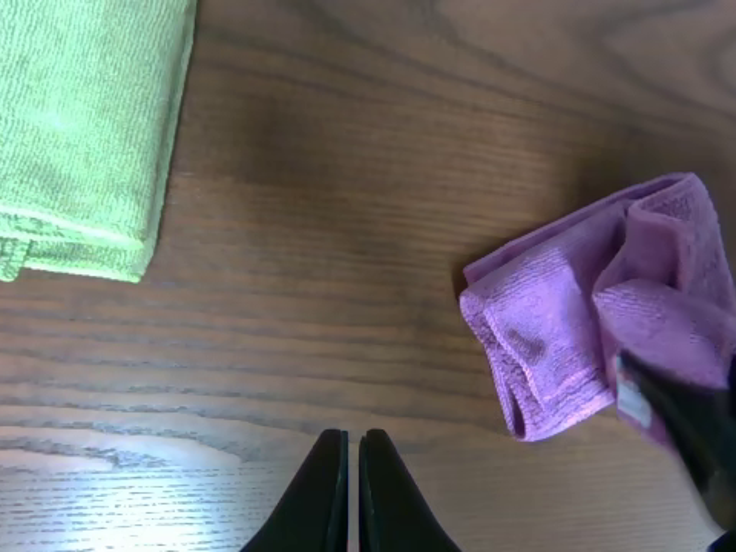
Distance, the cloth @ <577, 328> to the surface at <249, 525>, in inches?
The distance from the cloth @ <577, 328> to the surface at <249, 525> is 7.8 inches.

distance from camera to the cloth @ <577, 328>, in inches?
From the viewpoint of this photo, the cloth @ <577, 328> is 10.4 inches away.

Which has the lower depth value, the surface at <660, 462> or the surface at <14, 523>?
The nearer to the camera, of the surface at <660, 462> and the surface at <14, 523>, is the surface at <14, 523>.

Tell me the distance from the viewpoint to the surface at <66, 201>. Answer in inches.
The camera is separated from the surface at <66, 201> by 7.7 inches.

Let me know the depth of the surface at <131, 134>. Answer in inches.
The surface at <131, 134> appears at a camera distance of 8.1 inches.

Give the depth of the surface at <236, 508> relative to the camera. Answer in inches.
In camera coordinates, the surface at <236, 508> has a depth of 9.8 inches.

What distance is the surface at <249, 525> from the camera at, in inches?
The estimated depth of the surface at <249, 525> from the camera is 9.9 inches.

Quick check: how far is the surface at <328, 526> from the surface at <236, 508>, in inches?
The distance of the surface at <328, 526> from the surface at <236, 508> is about 8.4 inches.

